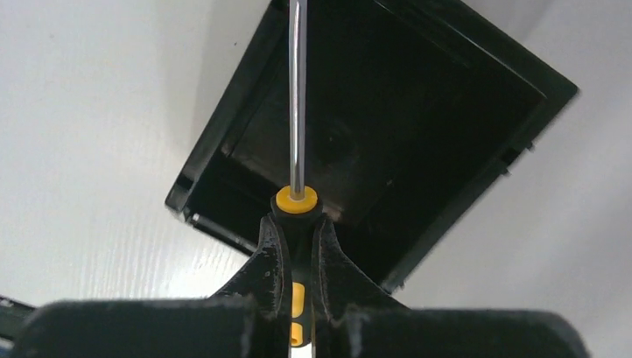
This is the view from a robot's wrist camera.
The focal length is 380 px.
Determine whether the spot at (2, 324) is positioned farther from the camera than the spot at (420, 59).
Yes
Please tell me the depth of the spot at (334, 98) as seen from the camera. Use centimetres.
23.1 cm
how far away is the spot at (586, 93) from the spot at (334, 98)
Use centimetres.
15.0 cm
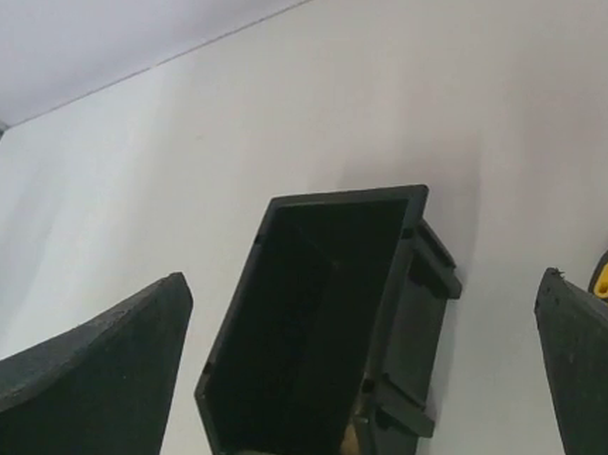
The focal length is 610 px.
Determine whether the spot at (322, 364) is positioned farther from the camera than the spot at (471, 30).
No
Please tell me the depth of the spot at (353, 450) as seen from the camera. Use centimetres.
35.5 cm
how far away is the spot at (471, 30) from the spot at (322, 364)
Use centimetres.
31.4 cm
